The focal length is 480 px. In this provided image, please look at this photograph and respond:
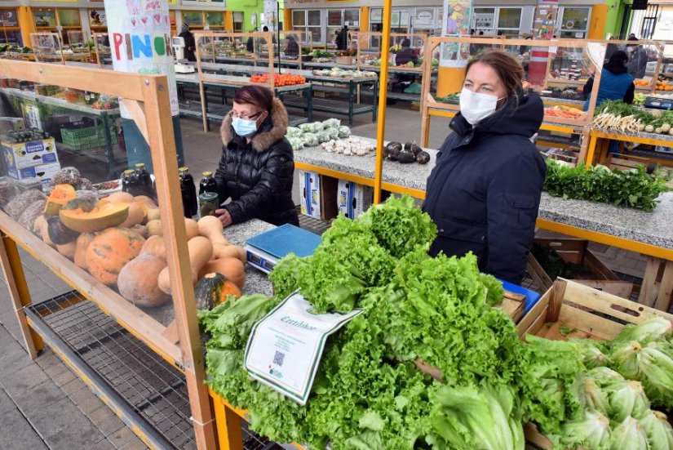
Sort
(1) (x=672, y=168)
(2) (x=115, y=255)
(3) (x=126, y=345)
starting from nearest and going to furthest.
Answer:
(2) (x=115, y=255), (3) (x=126, y=345), (1) (x=672, y=168)

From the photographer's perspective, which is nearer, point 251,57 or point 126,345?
point 126,345

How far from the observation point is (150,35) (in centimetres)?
542

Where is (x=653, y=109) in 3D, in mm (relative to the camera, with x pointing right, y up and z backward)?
(4645, 1700, -6977)

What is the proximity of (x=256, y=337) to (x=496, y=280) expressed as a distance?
0.72m

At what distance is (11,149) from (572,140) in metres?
7.50

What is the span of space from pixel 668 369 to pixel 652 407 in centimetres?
12

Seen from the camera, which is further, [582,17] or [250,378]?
[582,17]

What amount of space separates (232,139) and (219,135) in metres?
7.23

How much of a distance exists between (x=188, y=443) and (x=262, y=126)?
6.37 feet

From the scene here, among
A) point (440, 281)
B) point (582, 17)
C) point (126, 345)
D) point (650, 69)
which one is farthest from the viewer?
point (582, 17)

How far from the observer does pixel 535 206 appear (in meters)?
2.17

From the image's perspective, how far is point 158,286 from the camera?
1.65m

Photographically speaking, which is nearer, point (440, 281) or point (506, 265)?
point (440, 281)

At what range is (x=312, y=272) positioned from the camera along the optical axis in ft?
4.61

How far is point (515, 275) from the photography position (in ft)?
7.39

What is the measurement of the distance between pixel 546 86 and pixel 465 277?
345 inches

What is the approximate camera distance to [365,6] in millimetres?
22016

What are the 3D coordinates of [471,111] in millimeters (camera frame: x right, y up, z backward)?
(665, 560, -2348)

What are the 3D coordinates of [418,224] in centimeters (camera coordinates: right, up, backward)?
(30, 0, -175)

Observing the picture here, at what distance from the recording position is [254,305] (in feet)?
5.03

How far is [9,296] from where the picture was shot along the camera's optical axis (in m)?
4.19

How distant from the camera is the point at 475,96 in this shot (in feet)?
7.60
